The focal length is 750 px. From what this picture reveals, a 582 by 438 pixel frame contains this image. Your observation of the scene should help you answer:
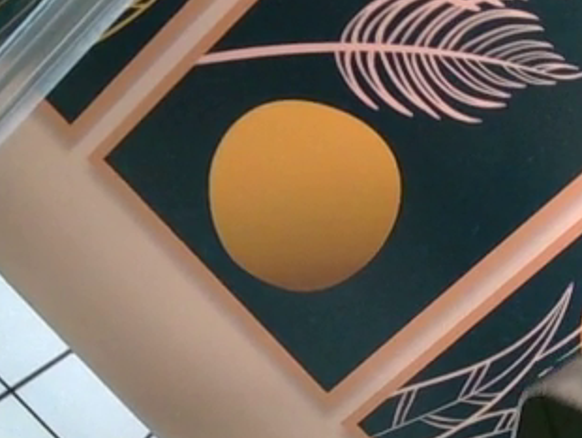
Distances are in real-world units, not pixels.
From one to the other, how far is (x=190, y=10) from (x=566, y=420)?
60.4 cm

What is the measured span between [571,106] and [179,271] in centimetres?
39.4

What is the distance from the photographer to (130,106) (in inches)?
27.95

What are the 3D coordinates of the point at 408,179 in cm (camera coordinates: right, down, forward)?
(10.7, -3.6, 67.1)

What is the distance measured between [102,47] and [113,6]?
4.1cm

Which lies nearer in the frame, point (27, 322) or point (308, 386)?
point (27, 322)

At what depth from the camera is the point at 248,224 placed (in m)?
0.707

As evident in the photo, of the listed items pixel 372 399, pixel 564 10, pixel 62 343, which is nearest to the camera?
pixel 564 10

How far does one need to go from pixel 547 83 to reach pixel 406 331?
0.853 ft

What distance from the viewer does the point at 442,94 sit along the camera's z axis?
0.653 metres

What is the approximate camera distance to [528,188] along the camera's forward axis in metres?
0.651

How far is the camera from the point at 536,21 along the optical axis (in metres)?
0.627

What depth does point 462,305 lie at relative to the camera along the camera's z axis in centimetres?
68.0

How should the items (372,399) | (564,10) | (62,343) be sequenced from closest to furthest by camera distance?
(564,10), (62,343), (372,399)

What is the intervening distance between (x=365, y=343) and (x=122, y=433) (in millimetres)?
230

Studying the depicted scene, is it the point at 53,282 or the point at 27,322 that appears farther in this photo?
the point at 53,282

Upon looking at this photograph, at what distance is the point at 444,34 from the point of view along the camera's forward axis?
2.114 ft

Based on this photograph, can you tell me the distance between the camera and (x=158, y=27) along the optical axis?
0.692 meters

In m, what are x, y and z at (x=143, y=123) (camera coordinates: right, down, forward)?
(-0.134, -0.088, 0.710)

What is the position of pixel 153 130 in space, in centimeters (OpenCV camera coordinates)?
(-12.6, -8.1, 71.0)

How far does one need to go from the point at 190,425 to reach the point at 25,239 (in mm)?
241

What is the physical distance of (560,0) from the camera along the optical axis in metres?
0.620

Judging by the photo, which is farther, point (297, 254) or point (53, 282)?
point (53, 282)
